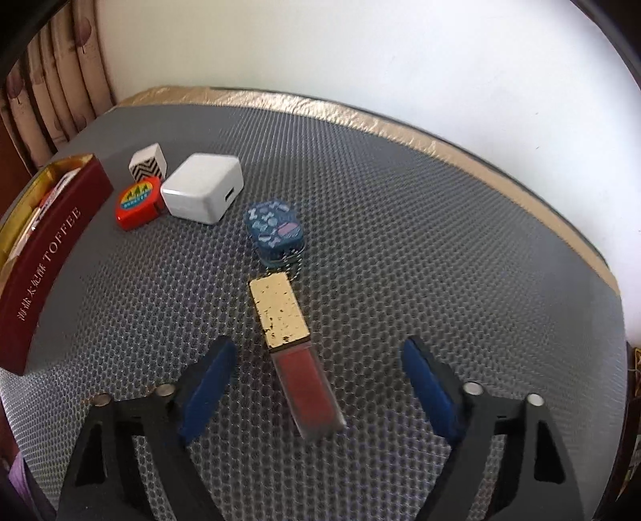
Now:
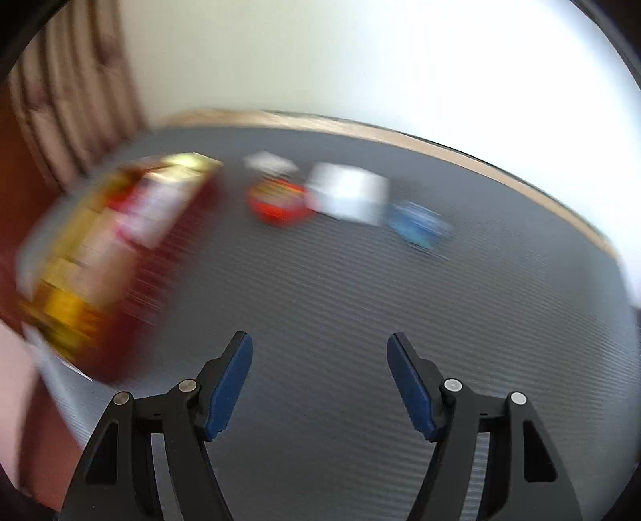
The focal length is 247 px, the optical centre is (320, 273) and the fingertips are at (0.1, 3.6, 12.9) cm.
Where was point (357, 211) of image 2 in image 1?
[207, 214]
